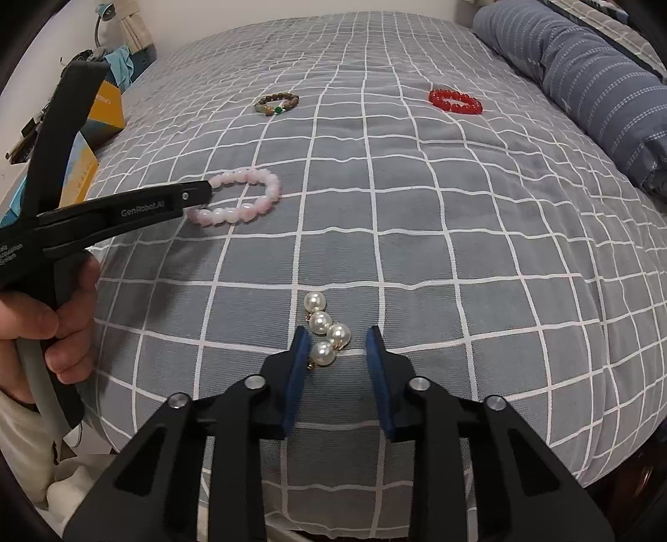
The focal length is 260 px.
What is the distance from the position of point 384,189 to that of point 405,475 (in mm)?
177

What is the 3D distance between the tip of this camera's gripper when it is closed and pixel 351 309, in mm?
18

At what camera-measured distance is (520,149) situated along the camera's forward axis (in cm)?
20.0

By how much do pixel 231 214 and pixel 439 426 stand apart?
173 mm

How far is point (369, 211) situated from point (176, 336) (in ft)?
0.475

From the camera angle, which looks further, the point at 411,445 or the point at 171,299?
the point at 171,299

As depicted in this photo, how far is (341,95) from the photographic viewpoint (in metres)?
0.264

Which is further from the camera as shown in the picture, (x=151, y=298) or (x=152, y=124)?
(x=152, y=124)

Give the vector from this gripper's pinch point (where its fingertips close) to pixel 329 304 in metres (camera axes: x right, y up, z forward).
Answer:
(-0.007, 0.019, 0.006)

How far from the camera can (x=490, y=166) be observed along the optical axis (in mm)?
187

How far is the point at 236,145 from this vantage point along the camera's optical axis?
0.214 metres

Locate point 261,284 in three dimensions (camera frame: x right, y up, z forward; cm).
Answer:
(-4.5, -0.7, 14.2)

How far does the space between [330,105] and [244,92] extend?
0.607ft

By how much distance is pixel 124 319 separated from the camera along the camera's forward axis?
13.0 centimetres

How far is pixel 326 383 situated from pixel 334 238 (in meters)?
0.085

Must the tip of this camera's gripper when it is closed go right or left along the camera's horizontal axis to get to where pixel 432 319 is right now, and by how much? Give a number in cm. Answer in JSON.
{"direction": "right", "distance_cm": 4.9}

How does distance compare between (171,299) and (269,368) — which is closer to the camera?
(269,368)

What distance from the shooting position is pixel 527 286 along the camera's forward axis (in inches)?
5.28

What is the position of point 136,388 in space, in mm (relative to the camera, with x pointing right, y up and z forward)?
(-124, -71, 107)

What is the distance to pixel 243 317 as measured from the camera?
13.2 centimetres

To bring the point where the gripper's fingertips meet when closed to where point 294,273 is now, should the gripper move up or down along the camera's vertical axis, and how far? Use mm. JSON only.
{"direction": "up", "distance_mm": 35}

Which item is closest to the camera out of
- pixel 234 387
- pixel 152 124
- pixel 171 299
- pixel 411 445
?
pixel 234 387

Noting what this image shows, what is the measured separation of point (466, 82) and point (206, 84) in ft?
1.764

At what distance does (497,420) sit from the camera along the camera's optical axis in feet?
0.188

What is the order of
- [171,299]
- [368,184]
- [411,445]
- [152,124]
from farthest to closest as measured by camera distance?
[152,124] > [368,184] > [171,299] > [411,445]

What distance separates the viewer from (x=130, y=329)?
0.413ft

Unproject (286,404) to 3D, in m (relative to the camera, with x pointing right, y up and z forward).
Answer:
(-0.017, -0.042, 0.073)
